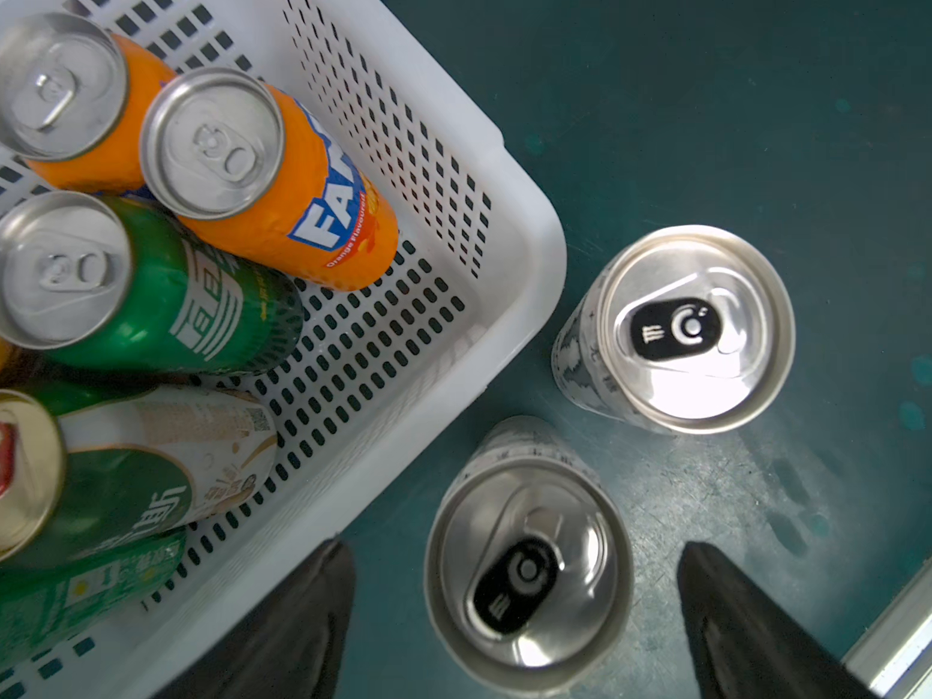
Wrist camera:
Prompt: Which of the tall silver can seen at (529,572) and the orange Fanta can seen at (244,164) is the camera farther from?
Response: The orange Fanta can.

Prompt: Does the tall silver can seen at (529,572) fit in 2 centimetres of space side to side?
Response: No.

Prompt: Tell me the distance from the viewpoint to the white perforated plastic basket.
Response: 25.2 centimetres.

